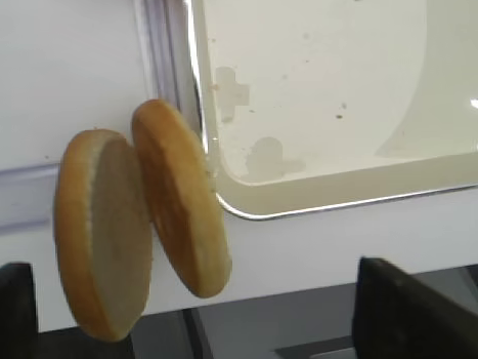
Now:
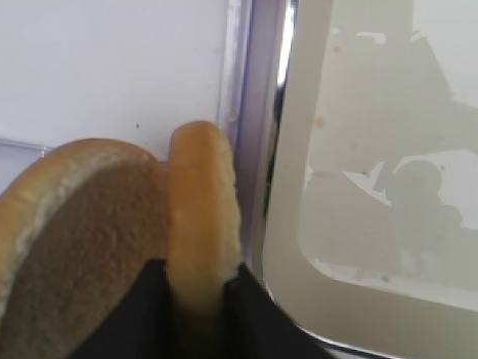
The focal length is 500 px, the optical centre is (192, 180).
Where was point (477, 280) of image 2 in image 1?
[332, 155]
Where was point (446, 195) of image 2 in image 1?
[299, 109]
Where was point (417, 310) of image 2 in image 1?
[307, 185]
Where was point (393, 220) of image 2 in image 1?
[276, 134]
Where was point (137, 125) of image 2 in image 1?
[95, 127]
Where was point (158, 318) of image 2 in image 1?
on the gripper
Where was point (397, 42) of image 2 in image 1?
[244, 27]
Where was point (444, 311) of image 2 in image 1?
[322, 180]
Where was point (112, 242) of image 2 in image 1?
[120, 192]
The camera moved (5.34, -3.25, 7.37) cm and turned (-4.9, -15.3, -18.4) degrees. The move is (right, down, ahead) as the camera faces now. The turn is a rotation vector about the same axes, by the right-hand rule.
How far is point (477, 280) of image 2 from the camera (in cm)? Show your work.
In image 1: (332, 155)
Lens distortion: small
Corrected for the turn = (332, 155) rotated by (4.9, 15.3, 18.4) degrees = (499, 181)
Parallax in y = 181 − 280 = -99 px
Pixels from centre = 181 − 180 = 1 px
Depth = (focal length × move down − pixels from centre × move ahead) ÷ parallax = (500 × (-3.25) − 1 × 7.37) ÷ (-99) = (-1625 − 7.37) ÷ (-99) = -1632.37 ÷ (-99) = 16.5 cm
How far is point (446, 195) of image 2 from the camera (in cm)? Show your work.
In image 1: (299, 109)
Lens distortion: small
Corrected for the turn = (299, 109) rotated by (4.9, 15.3, 18.4) degrees = (479, 121)
Parallax in y = 121 − 195 = -74 px
Pixels from centre = 121 − 180 = -59 px
Depth = (focal length × move down − pixels from centre × move ahead) ÷ parallax = (500 × (-3.25) − (-59) × 7.37) ÷ (-74) = (-1625 − (-434.83)) ÷ (-74) = -1190.17 ÷ (-74) = 16.1 cm
